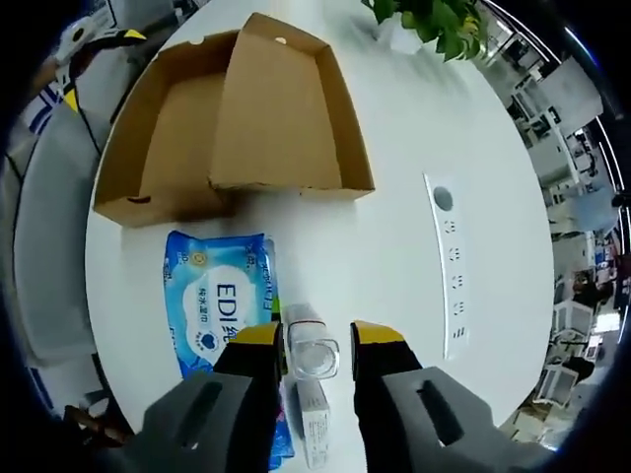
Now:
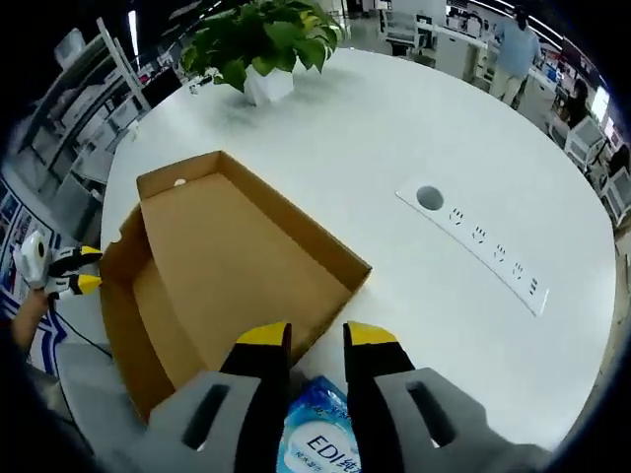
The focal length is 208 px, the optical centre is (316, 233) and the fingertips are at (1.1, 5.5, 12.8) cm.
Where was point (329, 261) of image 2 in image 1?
[348, 165]
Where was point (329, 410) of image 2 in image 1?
[260, 264]
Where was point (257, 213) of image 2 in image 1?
[323, 101]
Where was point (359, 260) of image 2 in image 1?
[371, 177]
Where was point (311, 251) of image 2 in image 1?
[340, 150]
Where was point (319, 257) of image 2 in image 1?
[341, 156]
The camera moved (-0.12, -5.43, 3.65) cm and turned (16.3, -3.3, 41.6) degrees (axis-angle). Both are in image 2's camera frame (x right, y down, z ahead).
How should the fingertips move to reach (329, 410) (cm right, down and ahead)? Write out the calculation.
In image 1: (260, 264)
Lens distortion: too large to triangulate
Depth ≈ 13.3 cm
Right of the camera ≈ 1.2 cm
Down from the camera ≈ 15.6 cm
Offset = (right, down, depth) - fingertips = (1.2, 15.6, 13.3) - (1.1, 5.5, 12.8) = (0.1, 10.1, 0.5) cm
Between the fingers? no
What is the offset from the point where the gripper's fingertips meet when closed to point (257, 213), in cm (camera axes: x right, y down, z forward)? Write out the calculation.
In image 1: (323, 101)
Lens distortion: too large to triangulate
Depth ≈ 26.3 cm
Right of the camera ≈ -7.7 cm
Down from the camera ≈ -2.6 cm
Offset = (right, down, depth) - fingertips = (-7.7, -2.6, 26.3) - (1.1, 5.5, 12.8) = (-8.8, -8.1, 13.5) cm
Between the fingers? no
